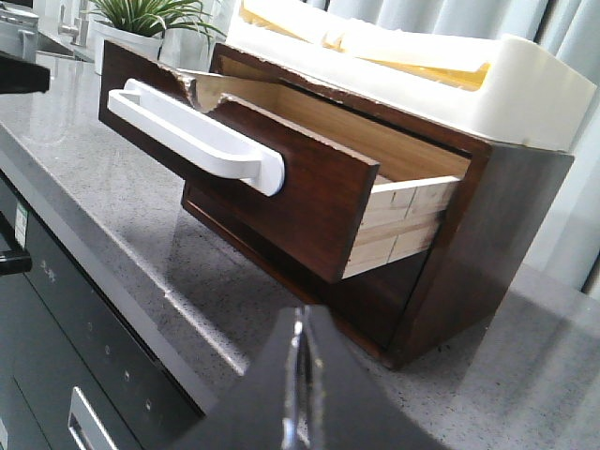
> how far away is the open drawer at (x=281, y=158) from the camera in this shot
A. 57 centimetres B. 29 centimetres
B.
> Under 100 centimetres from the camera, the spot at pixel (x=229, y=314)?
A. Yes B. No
A.
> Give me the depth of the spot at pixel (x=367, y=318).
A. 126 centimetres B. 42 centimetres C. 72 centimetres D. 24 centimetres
B.
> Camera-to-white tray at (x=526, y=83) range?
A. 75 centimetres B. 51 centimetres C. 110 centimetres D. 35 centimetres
D.
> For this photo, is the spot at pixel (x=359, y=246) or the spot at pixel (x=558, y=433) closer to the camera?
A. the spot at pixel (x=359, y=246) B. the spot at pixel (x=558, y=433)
A.
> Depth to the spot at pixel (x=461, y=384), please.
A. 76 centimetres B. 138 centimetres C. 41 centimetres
C.
